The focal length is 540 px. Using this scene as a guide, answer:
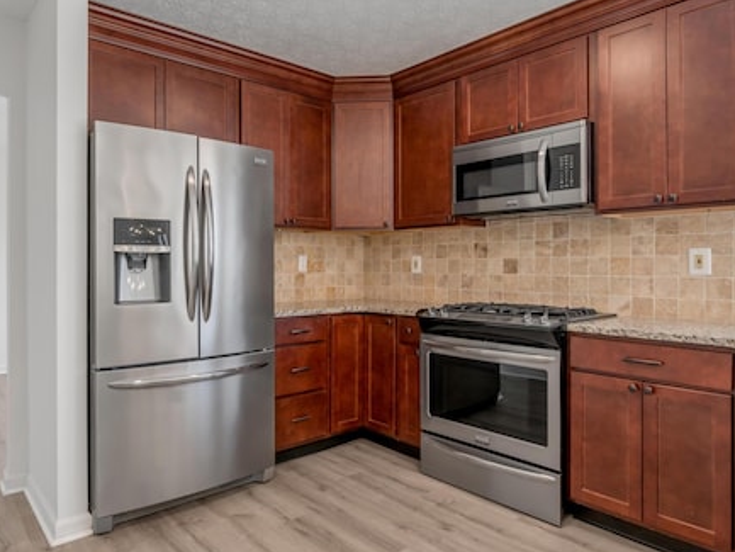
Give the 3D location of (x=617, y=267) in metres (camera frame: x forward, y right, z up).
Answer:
(3.03, 1.30, 0.04)

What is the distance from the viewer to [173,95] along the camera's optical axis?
289cm

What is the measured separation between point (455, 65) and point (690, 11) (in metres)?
1.19

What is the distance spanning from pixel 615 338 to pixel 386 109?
2.15 meters

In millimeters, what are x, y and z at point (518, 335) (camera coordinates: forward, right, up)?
(2695, 713, -289)

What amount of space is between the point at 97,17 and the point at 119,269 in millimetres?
1280

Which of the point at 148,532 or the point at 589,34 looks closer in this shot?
the point at 148,532

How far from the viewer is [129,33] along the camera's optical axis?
2.69 meters

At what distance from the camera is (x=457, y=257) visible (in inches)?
147

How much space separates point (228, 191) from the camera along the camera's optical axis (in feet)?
8.76

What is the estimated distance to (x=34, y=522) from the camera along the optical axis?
2.34 metres

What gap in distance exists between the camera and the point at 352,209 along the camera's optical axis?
3.75 metres

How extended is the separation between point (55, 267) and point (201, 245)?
2.13 ft

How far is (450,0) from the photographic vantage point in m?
2.74

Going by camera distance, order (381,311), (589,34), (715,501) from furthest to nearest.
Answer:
1. (381,311)
2. (589,34)
3. (715,501)

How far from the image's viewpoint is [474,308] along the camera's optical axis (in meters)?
3.18

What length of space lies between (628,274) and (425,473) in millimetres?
1529

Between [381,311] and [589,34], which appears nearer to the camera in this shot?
[589,34]

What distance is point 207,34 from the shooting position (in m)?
2.97

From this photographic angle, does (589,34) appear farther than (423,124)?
No

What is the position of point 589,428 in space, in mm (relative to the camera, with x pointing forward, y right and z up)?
(2527, 979, -687)

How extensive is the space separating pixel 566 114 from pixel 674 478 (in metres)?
1.76

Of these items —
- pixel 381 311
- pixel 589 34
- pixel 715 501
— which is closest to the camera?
pixel 715 501
